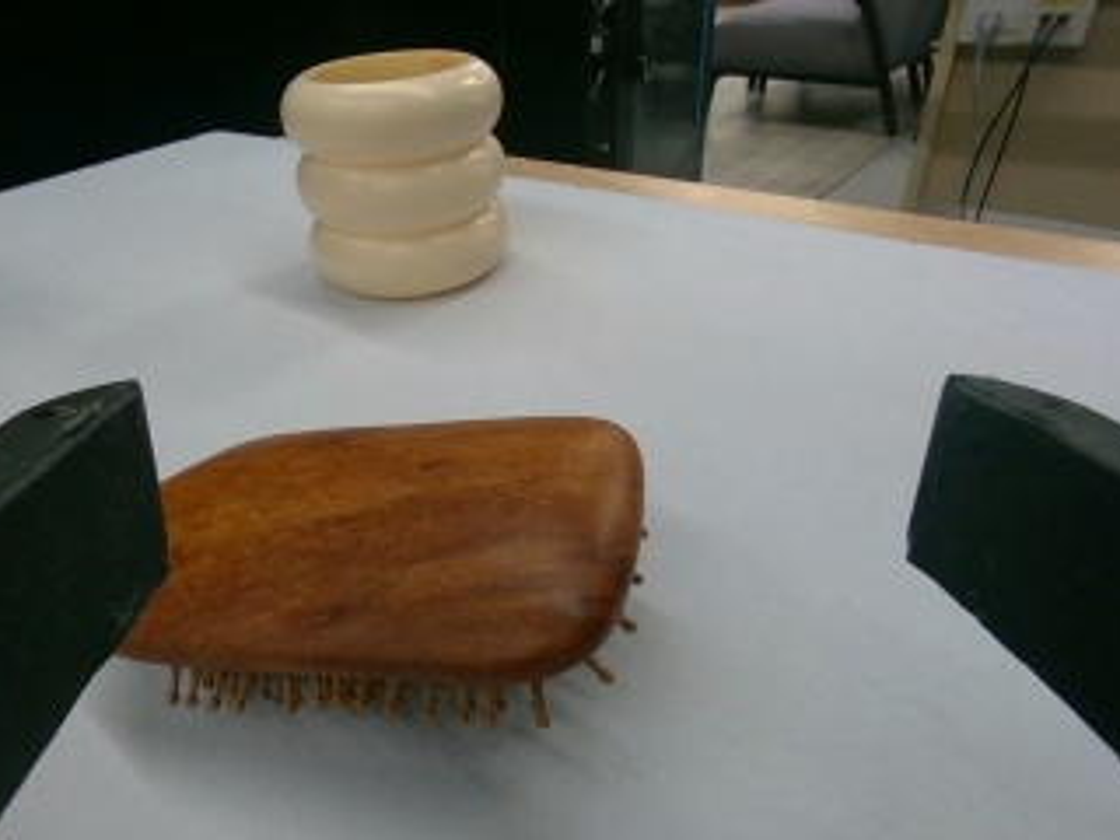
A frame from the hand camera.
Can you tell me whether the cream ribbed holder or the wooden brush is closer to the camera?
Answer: The wooden brush.
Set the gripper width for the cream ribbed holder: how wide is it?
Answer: 96 mm.
